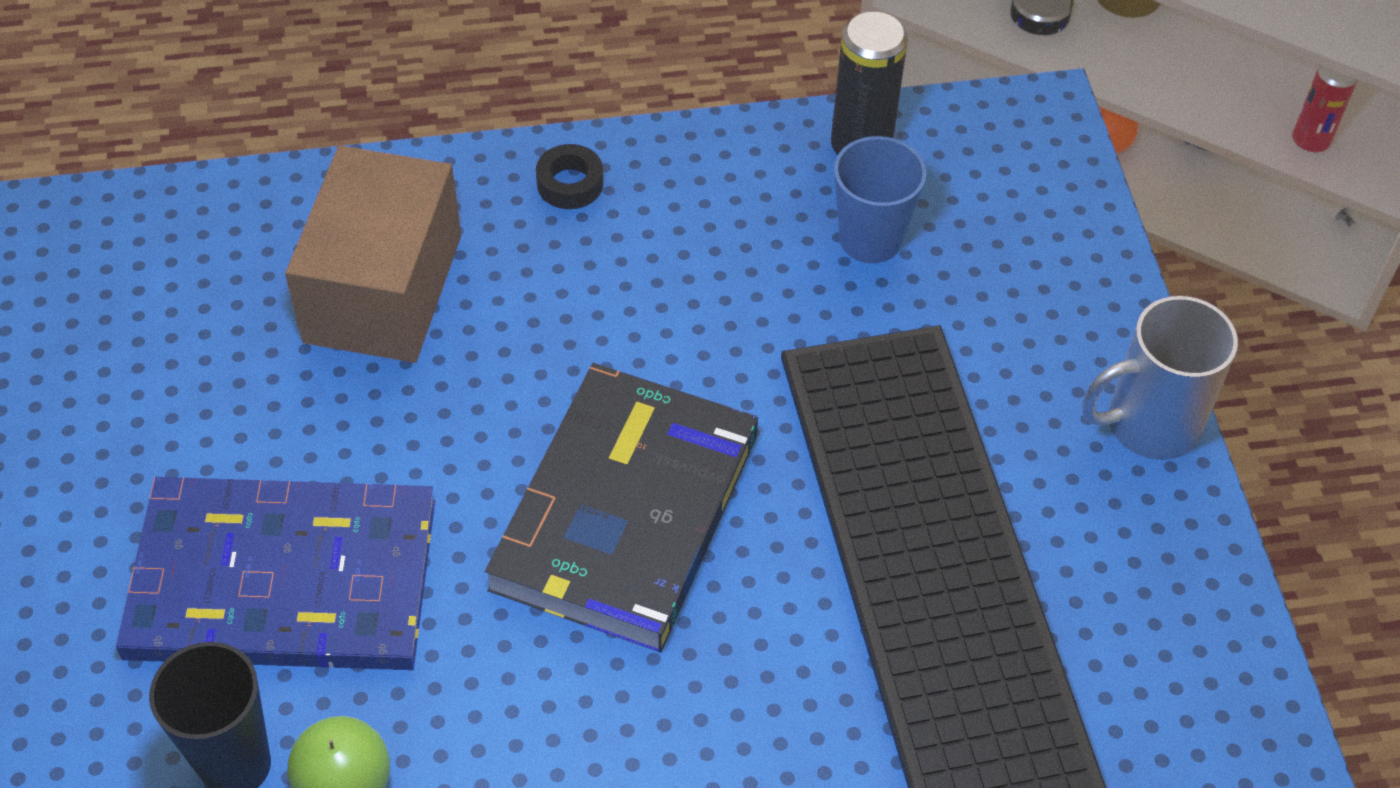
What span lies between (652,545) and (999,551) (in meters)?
0.25

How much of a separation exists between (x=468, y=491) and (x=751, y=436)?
21.7 centimetres

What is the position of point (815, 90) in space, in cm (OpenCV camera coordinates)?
(17.8, -46.7, 297.3)

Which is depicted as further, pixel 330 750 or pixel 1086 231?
pixel 1086 231

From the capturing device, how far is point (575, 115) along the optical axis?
2.93m

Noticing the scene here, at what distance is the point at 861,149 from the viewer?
61.02 inches

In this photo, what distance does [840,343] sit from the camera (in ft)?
4.98

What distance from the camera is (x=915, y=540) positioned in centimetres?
141.1

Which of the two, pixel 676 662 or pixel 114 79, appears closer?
pixel 676 662

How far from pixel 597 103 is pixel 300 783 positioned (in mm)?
1831

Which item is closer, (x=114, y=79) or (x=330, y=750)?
(x=330, y=750)

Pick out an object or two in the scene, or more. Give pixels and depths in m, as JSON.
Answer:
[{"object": "can", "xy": [868, 78], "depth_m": 1.553}, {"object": "cup", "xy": [881, 182], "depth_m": 1.578}]

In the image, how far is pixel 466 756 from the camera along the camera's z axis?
4.349 feet

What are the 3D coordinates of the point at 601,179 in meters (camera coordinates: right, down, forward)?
(-0.082, -0.179, 1.609)

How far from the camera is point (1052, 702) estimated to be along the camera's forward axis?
52.69 inches

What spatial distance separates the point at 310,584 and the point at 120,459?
19.9 centimetres

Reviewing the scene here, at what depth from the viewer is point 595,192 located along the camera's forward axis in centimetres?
160.8

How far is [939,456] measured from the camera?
145.7 centimetres
